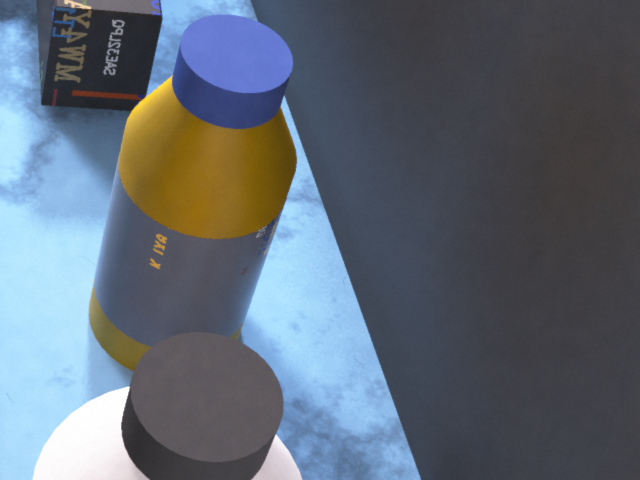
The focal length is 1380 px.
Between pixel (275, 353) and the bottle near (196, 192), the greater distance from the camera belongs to pixel (275, 353).
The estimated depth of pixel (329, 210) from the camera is 0.488 metres.
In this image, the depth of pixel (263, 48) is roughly 0.364 metres.
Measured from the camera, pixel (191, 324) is 0.407 metres away.
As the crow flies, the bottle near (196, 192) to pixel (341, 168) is 0.116 metres.
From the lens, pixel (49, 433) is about 0.405 metres away.
